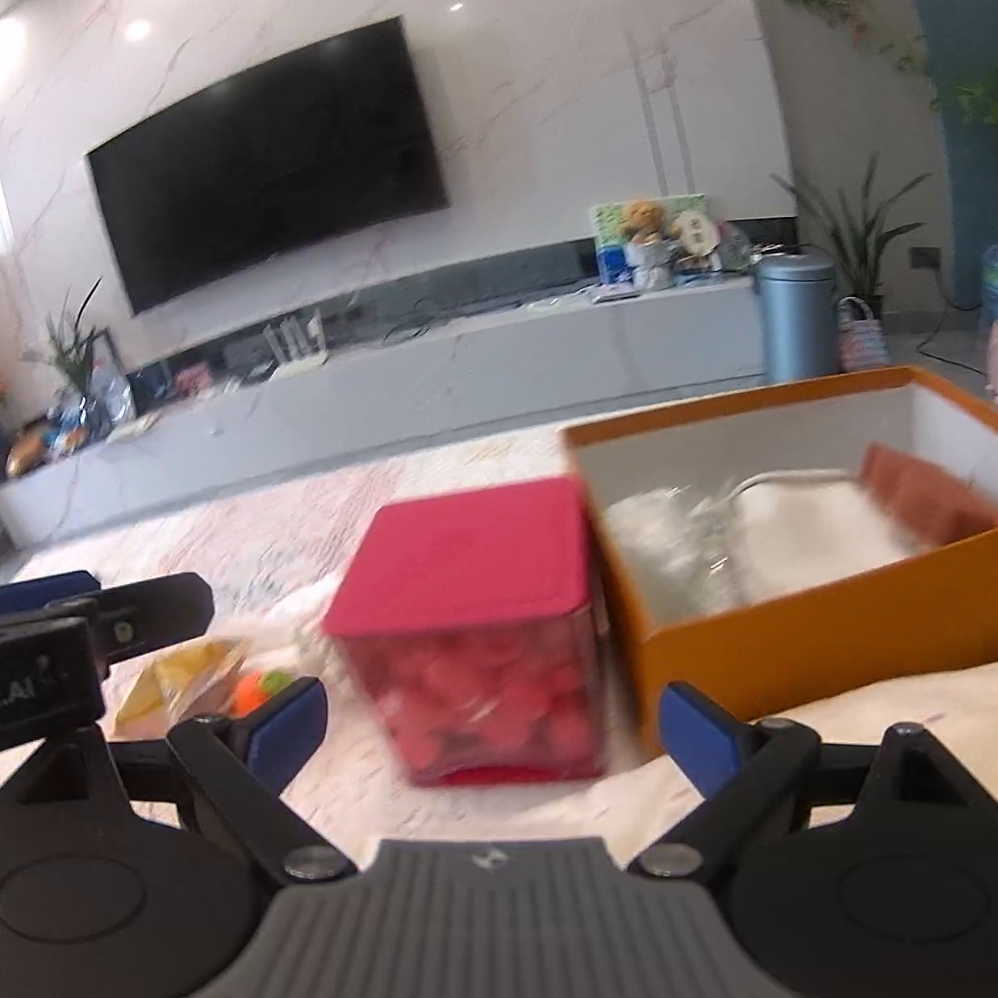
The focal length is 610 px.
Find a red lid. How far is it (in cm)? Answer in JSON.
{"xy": [472, 615], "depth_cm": 24.2}
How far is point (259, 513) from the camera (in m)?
0.662
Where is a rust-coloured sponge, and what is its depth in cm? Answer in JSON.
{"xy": [924, 489], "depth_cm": 26.8}
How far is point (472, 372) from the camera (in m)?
1.754
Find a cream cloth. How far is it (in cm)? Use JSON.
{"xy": [989, 727], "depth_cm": 12.5}
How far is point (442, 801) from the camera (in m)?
0.299
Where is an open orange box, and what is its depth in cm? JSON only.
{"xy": [868, 622], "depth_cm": 21.5}
